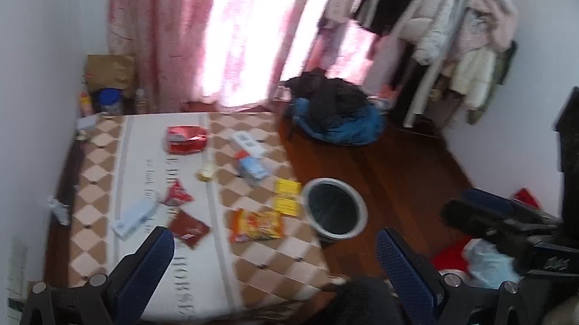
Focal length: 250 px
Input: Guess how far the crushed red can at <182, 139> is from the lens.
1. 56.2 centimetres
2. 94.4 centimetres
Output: 1.
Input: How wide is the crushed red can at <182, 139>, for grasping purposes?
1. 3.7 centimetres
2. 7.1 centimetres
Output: 2.
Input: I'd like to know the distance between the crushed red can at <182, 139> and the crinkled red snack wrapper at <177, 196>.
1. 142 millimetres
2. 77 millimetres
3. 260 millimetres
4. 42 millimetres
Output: 1.
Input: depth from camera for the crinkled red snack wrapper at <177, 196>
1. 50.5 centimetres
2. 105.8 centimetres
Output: 1.
